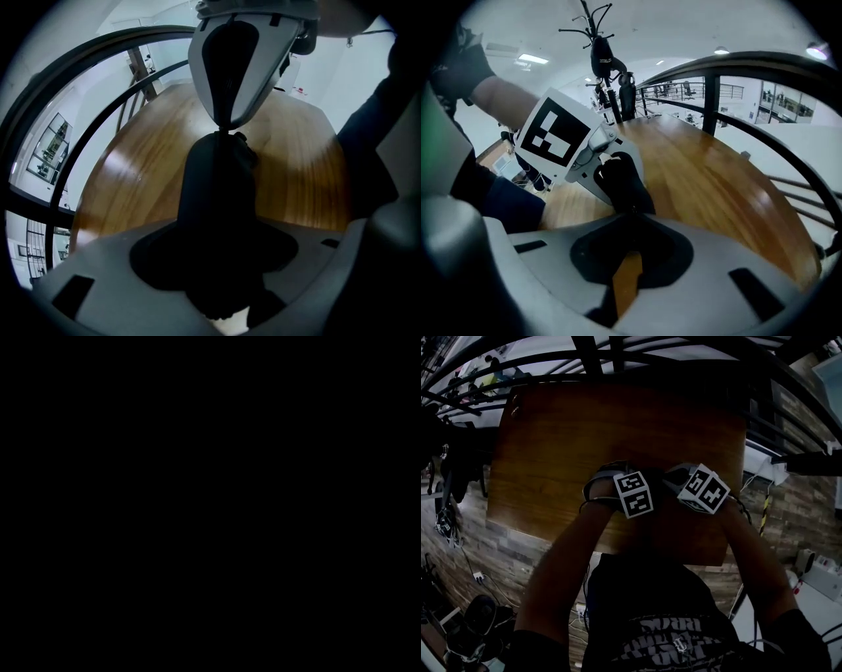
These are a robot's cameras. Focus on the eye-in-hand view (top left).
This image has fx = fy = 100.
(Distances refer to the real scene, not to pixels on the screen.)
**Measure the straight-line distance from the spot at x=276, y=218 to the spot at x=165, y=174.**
About 159 mm

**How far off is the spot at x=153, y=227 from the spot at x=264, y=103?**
About 327 mm

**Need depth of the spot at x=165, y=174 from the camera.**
About 139 mm

